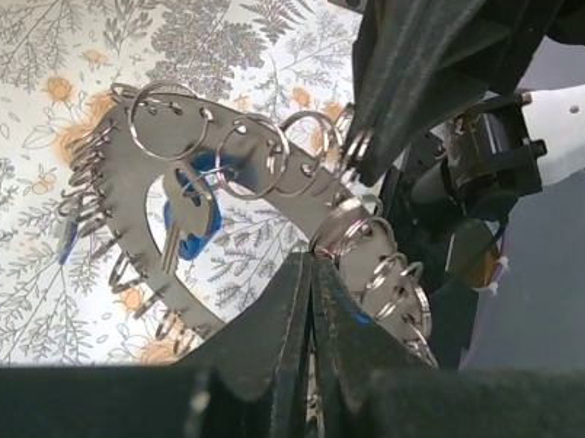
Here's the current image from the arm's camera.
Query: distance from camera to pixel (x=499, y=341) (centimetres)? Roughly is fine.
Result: 54
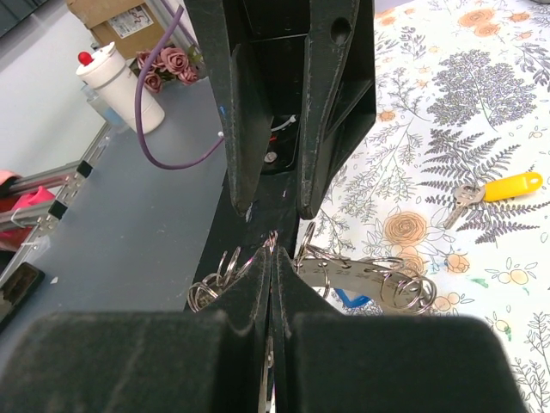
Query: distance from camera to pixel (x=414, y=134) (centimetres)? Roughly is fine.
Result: 39
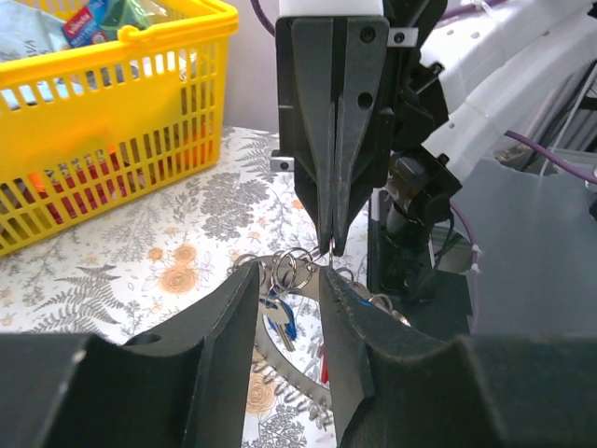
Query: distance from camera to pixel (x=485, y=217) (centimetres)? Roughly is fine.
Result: 58
